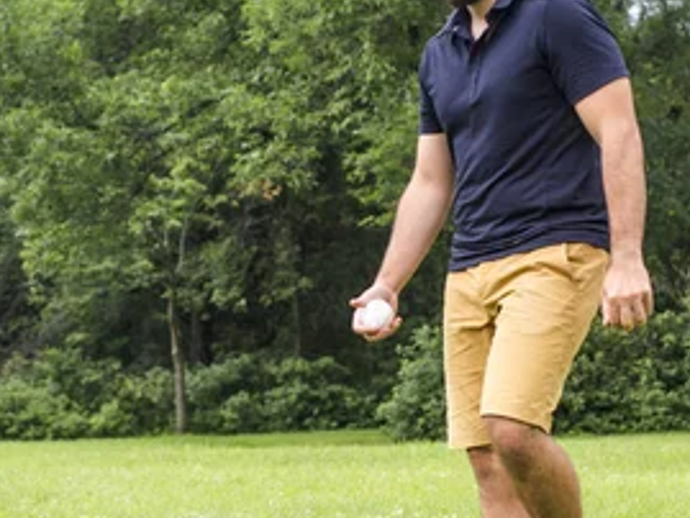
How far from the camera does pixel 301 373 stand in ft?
99.6

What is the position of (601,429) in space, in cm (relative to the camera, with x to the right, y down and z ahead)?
(408, 271, 2456)

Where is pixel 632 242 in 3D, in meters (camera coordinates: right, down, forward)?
(0.87, -0.05, 4.67)

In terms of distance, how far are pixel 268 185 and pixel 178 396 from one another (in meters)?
4.30

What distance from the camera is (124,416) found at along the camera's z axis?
95.8 ft

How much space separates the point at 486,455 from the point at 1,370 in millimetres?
28728

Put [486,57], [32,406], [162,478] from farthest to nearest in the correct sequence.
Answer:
[32,406]
[162,478]
[486,57]

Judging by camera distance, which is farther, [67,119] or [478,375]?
[67,119]

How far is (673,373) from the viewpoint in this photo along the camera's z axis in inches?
990

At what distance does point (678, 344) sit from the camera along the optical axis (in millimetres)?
25606

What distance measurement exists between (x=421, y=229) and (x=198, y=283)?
24.9 m

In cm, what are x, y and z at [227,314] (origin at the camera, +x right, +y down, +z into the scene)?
(-254, 119, 3347)

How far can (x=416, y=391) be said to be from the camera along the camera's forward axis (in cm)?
2518

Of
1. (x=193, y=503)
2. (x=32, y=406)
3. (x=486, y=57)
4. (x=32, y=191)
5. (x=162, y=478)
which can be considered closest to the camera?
(x=486, y=57)

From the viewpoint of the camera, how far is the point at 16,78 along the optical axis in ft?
84.5

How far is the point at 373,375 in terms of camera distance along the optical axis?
31.8 m

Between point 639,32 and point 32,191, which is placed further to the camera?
point 639,32

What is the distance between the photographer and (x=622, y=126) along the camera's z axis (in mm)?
4751

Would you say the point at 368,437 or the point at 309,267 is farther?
the point at 309,267

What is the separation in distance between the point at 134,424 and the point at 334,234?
5.98 meters

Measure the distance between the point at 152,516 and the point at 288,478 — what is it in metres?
4.37

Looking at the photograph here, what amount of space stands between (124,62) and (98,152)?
110 inches

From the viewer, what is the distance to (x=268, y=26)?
24.3 metres
